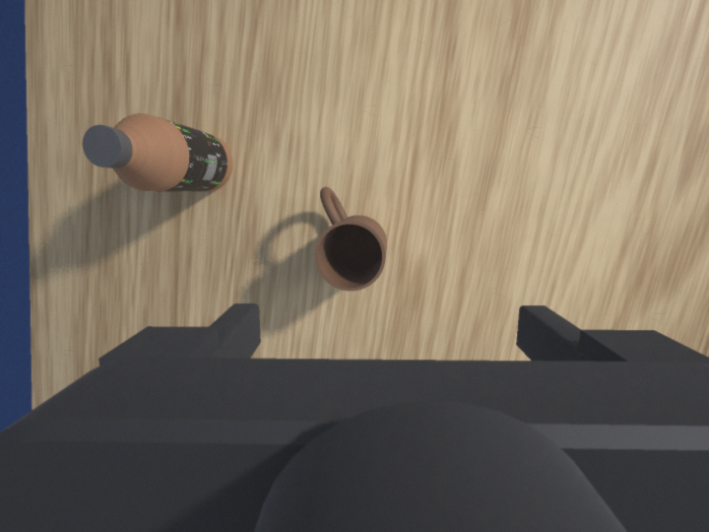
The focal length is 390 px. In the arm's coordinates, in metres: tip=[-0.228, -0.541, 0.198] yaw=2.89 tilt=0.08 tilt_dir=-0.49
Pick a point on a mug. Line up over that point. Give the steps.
Mug: at (350, 247)
Where the gripper would land: (391, 240)
Offset right in the picture ≈ -0.046 m
Offset up in the picture ≈ -0.009 m
Picture right, in the arm's axes = (cos(yaw), sin(yaw)) = (cos(2.89), sin(2.89)) = (-0.969, 0.249)
Picture up, in the arm's axes = (-sin(yaw), cos(yaw)) = (-0.249, -0.969)
Move = offset right × picture right + offset up × picture up = -0.046 × (-0.969, 0.249) + (-0.009) × (-0.249, -0.969) = (0.047, -0.003) m
New position = tip + move = (-0.228, -0.541) + (0.047, -0.003) = (-0.181, -0.544) m
Length of the move = √(0.047² + (-0.003)²) = 0.047 m
Lined up before the move (within 0.02 m)? 0.047 ≥ 0.02, so no
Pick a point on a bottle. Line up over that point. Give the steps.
Bottle: at (160, 155)
Where the gripper would land: (391, 240)
Offset right in the picture ≈ -0.188 m
Offset up in the picture ≈ 0.083 m
Picture right, in the arm's axes = (cos(yaw), sin(yaw)) = (cos(2.89), sin(2.89)) = (-0.969, 0.249)
Picture up, in the arm's axes = (-sin(yaw), cos(yaw)) = (-0.249, -0.969)
Move = offset right × picture right + offset up × picture up = -0.188 × (-0.969, 0.249) + 0.083 × (-0.249, -0.969) = (0.162, -0.127) m
New position = tip + move = (-0.228, -0.541) + (0.162, -0.127) = (-0.066, -0.668) m
Length of the move = √(0.162² + (-0.127)²) = 0.206 m
Lined up before the move (within 0.02 m)? 0.206 ≥ 0.02, so no
